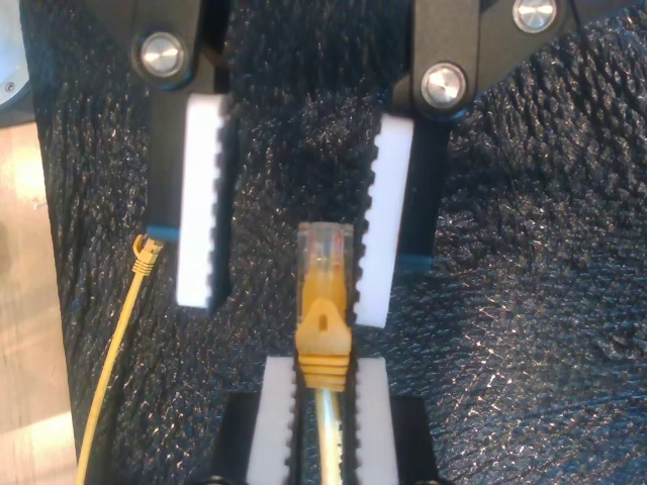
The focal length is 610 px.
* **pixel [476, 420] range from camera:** 37.9 centimeters
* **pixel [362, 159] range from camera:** 40.0 centimeters
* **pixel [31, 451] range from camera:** 44.5 centimeters
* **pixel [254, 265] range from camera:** 40.8 centimeters
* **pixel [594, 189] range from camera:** 37.8 centimeters
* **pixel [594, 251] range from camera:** 37.6 centimeters
